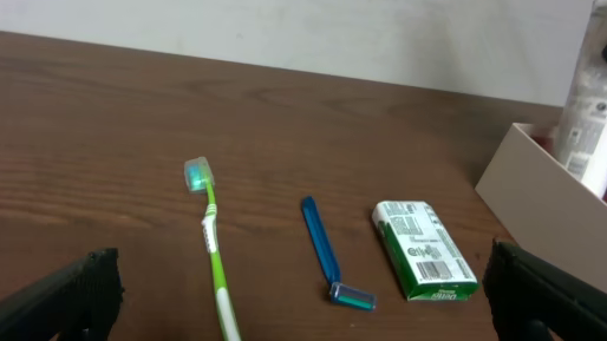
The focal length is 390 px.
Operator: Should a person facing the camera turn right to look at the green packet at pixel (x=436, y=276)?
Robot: no
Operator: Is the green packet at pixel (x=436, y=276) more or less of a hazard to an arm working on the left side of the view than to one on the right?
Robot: less
